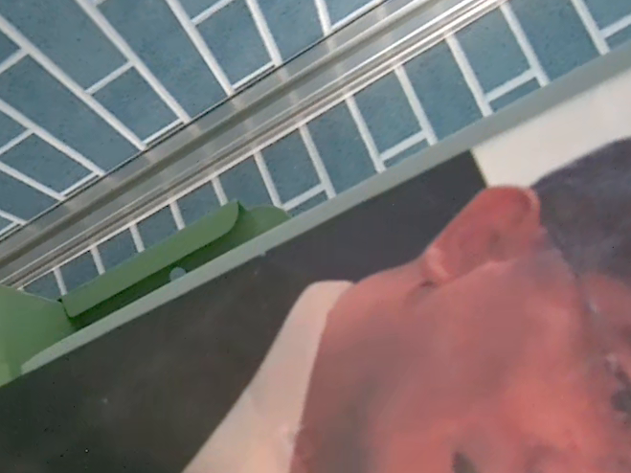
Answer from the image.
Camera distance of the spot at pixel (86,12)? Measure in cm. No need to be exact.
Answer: about 38 cm
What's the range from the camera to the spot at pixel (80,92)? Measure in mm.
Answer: about 428 mm
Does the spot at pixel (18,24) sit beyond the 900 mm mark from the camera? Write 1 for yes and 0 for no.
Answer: 0
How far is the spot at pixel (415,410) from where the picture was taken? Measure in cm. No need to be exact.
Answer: about 9 cm
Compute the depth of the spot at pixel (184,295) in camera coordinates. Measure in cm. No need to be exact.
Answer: about 10 cm
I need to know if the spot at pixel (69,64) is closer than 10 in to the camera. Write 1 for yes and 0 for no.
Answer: 0
